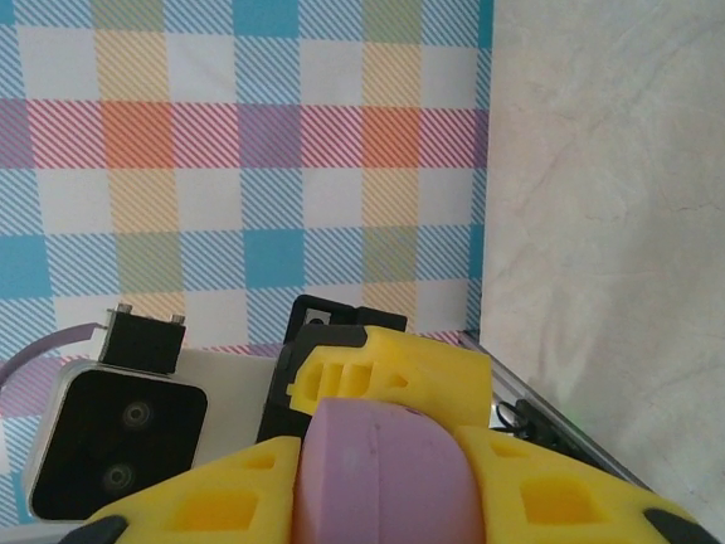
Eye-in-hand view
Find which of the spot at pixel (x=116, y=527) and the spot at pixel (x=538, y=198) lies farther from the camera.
the spot at pixel (x=538, y=198)
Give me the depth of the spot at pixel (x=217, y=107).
approx. 67.6cm
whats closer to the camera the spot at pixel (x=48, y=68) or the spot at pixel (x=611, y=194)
the spot at pixel (x=611, y=194)
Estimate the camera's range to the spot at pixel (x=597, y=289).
approx. 45.7cm
